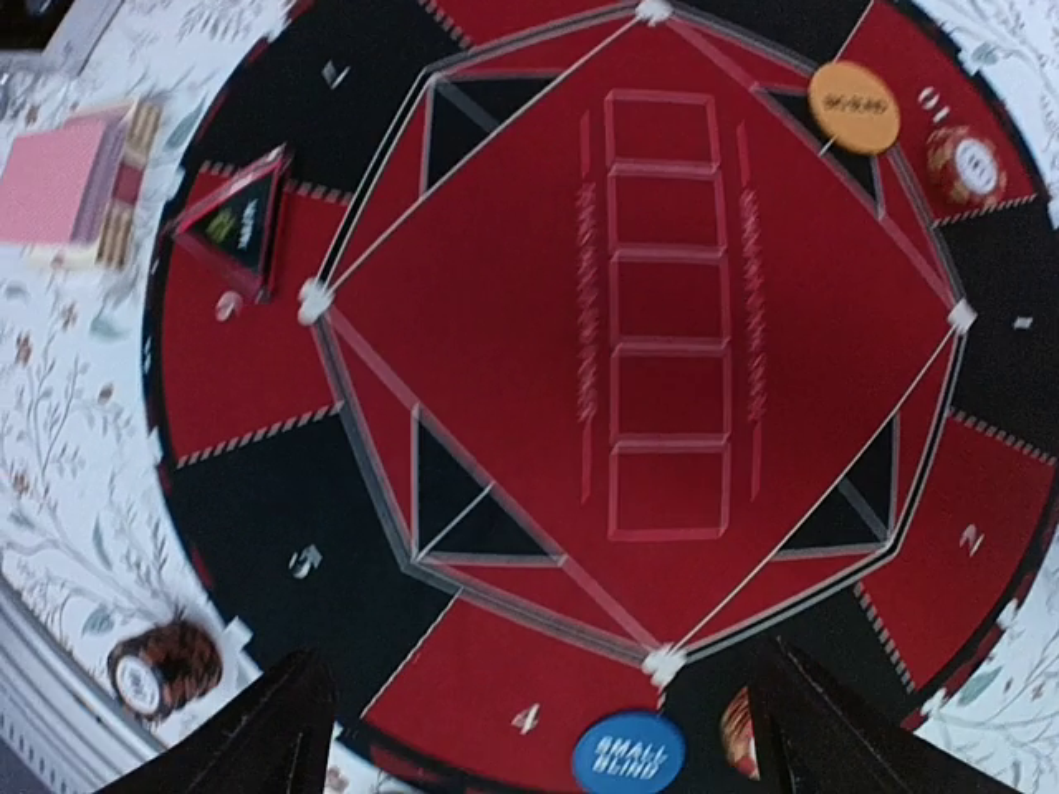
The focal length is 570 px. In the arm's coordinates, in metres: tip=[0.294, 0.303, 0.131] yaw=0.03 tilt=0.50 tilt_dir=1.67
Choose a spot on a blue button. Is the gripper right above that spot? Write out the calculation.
Blue button: pixel (631, 753)
Where the gripper would land: (548, 546)
Error right in the image ≈ 0.034 m
Error up in the image ≈ -0.095 m
Image right, in the arm's axes = (cos(yaw), sin(yaw)) = (cos(0.03), sin(0.03)) = (1.000, 0.030)
Image up, in the arm's axes = (-sin(yaw), cos(yaw)) = (-0.030, 1.000)
Move = error right · image right + error up · image up = 0.034 · (1.000, 0.030) + (-0.095) · (-0.030, 1.000) = (0.037, -0.094) m
Target = tip + move = (0.294, 0.303) + (0.037, -0.094) = (0.331, 0.209) m
Distance to move = √(0.037² + (-0.094)²) = 0.101 m
Lined up (within 0.02 m)? 0.101 ≥ 0.02, so no
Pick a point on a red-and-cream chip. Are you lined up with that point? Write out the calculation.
Red-and-cream chip: pixel (965, 166)
Where the gripper would land: (548, 546)
Error right in the image ≈ 0.199 m
Error up in the image ≈ 0.159 m
Image right, in the arm's axes = (cos(yaw), sin(yaw)) = (cos(0.03), sin(0.03)) = (1.000, 0.030)
Image up, in the arm's axes = (-sin(yaw), cos(yaw)) = (-0.030, 1.000)
Move = error right · image right + error up · image up = 0.199 · (1.000, 0.030) + 0.159 · (-0.030, 1.000) = (0.194, 0.165) m
Target = tip + move = (0.294, 0.303) + (0.194, 0.165) = (0.488, 0.468) m
Distance to move = √(0.194² + 0.165²) = 0.255 m
Lined up (within 0.02 m)? 0.255 ≥ 0.02, so no
